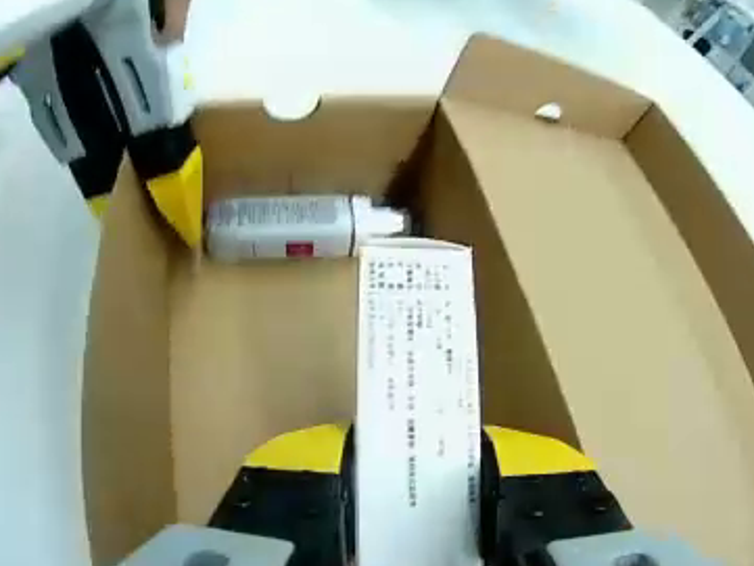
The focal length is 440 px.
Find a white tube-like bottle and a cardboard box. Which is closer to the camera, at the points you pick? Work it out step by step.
White tube-like bottle: at (268, 224), depth ≈ 23.3 cm
Cardboard box: at (640, 337), depth ≈ 16.3 cm
Depths: 16.3 < 23.3
Closer: cardboard box
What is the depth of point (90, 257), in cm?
23.0
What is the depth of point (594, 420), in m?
0.129
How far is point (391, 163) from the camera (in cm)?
25.3
